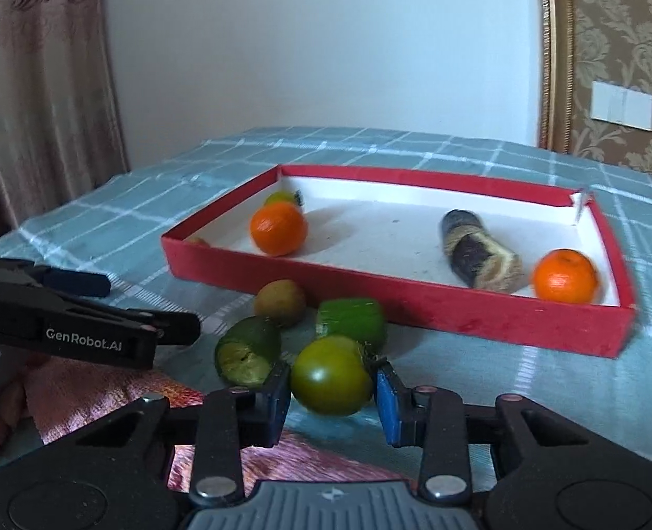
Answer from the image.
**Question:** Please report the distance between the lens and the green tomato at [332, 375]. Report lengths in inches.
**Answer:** about 4.8 in

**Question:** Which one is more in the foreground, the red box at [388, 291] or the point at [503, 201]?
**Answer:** the red box at [388, 291]

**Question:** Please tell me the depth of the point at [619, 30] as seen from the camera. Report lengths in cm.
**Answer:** about 56.7 cm

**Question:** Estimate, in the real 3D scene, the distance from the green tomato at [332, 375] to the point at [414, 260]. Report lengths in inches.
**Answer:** about 6.8 in

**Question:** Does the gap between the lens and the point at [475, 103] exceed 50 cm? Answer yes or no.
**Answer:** yes

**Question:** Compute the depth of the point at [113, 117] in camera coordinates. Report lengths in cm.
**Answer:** about 107.5 cm

